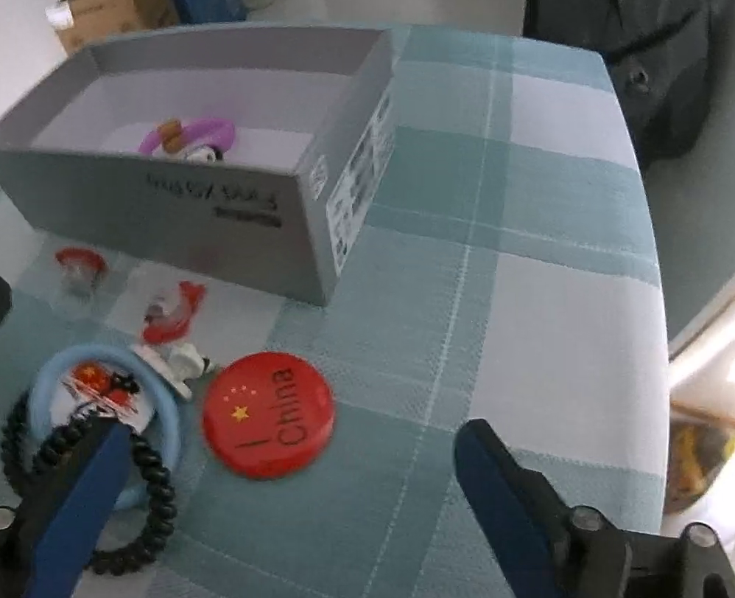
Prompt: Pixel (606, 227) vs the box located at (173, 200): is the first one farther from the camera?
Response: Yes.

Prompt: I'd like the distance from the camera to the red round badge located at (269, 414).
Response: Approximately 135 millimetres.

Prompt: How far back from the lens is pixel (319, 456)?
Response: Approximately 133 millimetres.

Prompt: So how far is pixel (65, 237) from the red round badge located at (269, 414)?
Response: Approximately 150 millimetres.

Prompt: pixel (37, 214) further than 400 millimetres from cam
Response: No.

Prompt: How far away from the viewer does pixel (287, 152) sit?
Response: Approximately 210 millimetres.

